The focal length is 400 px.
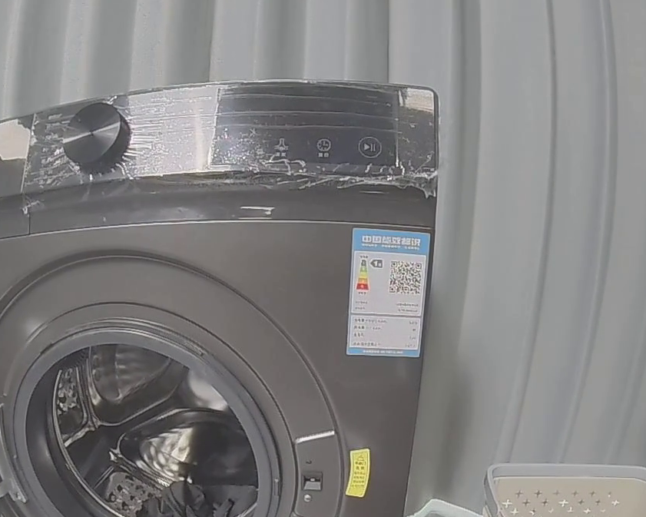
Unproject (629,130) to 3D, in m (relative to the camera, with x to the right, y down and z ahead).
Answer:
(0.800, -0.396, 0.938)

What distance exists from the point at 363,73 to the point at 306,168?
25.96 inches

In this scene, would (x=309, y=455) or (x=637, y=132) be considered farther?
(x=637, y=132)

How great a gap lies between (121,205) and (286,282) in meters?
0.168

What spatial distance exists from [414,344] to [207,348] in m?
0.198

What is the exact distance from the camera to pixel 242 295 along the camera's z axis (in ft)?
1.184

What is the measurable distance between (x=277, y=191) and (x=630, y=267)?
1.051 meters

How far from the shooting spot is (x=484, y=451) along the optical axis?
3.094 ft

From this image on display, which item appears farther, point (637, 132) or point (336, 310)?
point (637, 132)

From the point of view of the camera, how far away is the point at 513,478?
60.7 centimetres

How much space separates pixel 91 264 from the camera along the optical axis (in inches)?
14.37

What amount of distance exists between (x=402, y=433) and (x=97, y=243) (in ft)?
1.143

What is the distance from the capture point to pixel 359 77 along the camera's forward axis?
890 mm

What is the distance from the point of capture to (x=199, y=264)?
0.358 metres

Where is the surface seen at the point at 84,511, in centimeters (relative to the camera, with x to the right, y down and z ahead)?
(-33.2, 32.0, 41.4)

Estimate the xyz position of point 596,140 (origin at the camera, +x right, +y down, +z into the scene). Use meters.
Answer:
(0.668, -0.336, 0.911)

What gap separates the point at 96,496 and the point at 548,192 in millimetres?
1086

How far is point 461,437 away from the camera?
979 millimetres

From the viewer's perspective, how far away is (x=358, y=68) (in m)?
0.887

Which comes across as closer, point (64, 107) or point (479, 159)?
point (64, 107)

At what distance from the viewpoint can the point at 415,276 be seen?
14.08 inches
